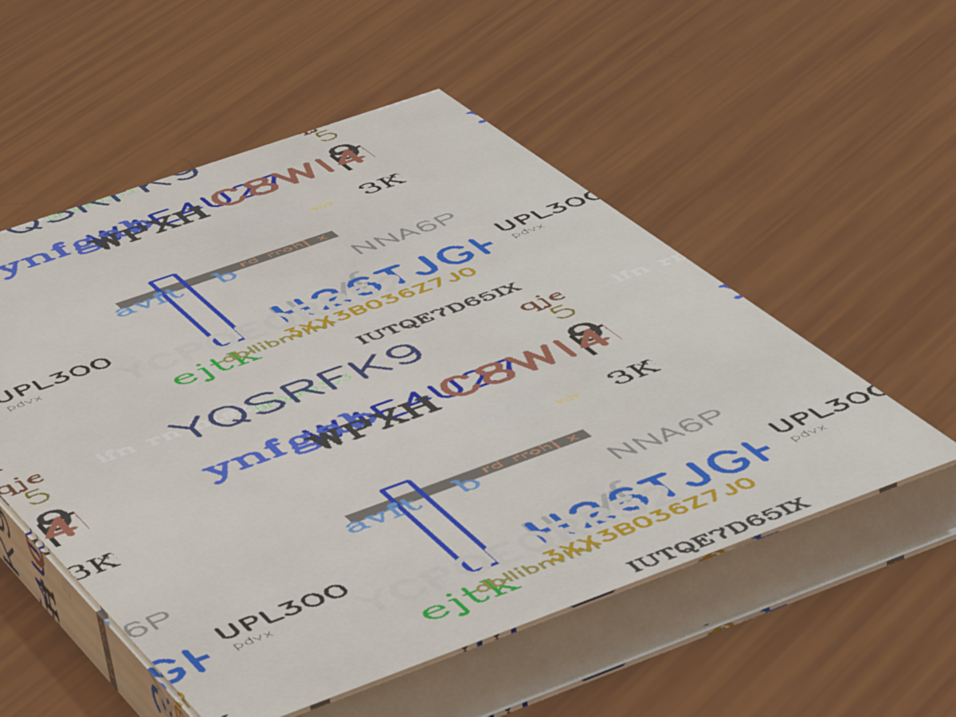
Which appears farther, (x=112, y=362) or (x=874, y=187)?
(x=874, y=187)

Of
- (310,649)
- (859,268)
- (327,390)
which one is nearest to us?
(310,649)

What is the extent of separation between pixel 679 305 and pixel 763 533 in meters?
0.092

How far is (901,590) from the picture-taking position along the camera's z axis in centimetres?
70.0

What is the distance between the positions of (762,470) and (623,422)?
0.112 ft

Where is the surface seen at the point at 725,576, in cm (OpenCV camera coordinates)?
(4.3, 3.8, 69.5)

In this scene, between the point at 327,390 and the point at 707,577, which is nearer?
the point at 707,577

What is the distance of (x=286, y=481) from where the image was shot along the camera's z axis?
0.732m

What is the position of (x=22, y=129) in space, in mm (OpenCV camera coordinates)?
(-107, -54, 938)

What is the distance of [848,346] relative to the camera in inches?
30.87

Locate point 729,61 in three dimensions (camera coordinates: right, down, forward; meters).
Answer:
(0.058, -0.068, 0.917)

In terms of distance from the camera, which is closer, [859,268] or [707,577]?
[707,577]

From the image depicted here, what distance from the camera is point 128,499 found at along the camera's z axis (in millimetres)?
735

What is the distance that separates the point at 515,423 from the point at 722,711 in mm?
90

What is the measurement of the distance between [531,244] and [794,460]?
11.3 cm

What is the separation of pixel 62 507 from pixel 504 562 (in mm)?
91

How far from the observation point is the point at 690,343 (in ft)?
2.492

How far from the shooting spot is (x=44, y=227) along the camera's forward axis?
84.8cm

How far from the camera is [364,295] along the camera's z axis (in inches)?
31.39

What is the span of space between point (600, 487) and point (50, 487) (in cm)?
10.6

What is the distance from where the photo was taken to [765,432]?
0.724m

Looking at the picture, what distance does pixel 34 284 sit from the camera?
82.3 centimetres

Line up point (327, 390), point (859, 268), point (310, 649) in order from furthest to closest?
point (859, 268), point (327, 390), point (310, 649)
